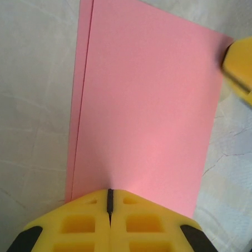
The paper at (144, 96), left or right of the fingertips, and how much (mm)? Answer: right 14 millimetres
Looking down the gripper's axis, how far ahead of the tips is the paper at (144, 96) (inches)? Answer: 0.7 inches
